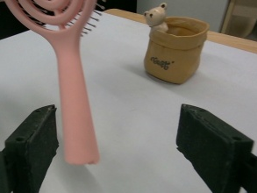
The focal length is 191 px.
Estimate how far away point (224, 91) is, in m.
0.267
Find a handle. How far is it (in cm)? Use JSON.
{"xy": [76, 109], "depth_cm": 14.7}
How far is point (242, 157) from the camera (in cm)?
6.8
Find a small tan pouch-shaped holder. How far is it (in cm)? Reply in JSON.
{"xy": [175, 48], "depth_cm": 25.4}
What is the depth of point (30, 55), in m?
0.433
